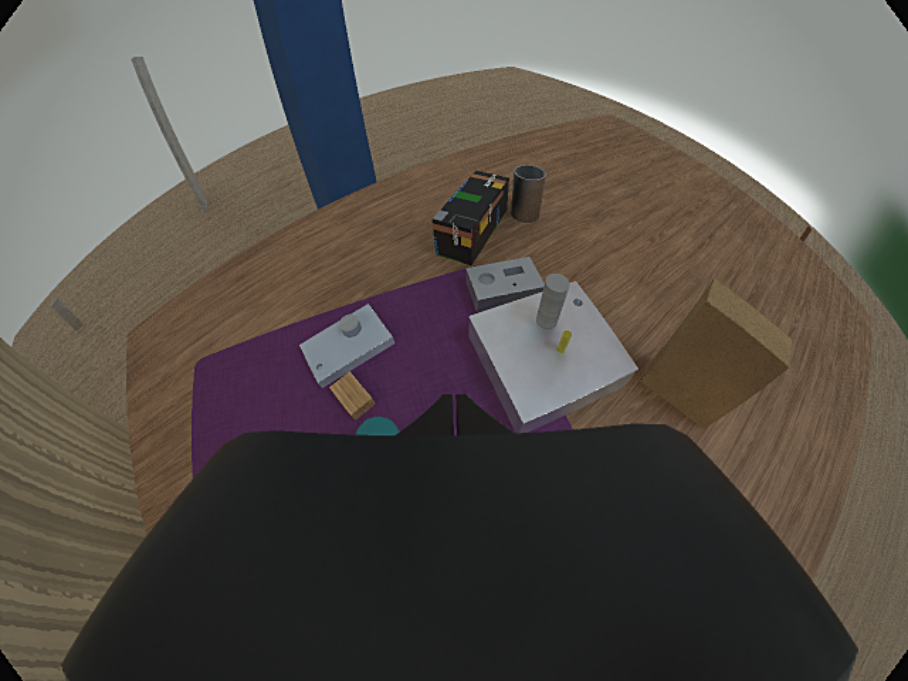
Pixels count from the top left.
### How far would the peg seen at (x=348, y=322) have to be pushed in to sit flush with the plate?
0.013 m

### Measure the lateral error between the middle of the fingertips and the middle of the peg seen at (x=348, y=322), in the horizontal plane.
0.216 m

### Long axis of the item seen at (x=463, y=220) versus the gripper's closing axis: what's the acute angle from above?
63 deg

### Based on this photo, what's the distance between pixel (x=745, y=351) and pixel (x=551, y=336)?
0.194 m

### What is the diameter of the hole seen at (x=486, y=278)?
0.020 m

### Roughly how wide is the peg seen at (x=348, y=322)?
0.024 m

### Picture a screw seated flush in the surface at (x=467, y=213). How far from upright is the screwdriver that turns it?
0 deg

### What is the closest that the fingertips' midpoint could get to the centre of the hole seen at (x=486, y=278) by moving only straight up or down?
0.233 m

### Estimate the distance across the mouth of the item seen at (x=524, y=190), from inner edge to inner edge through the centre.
0.043 m

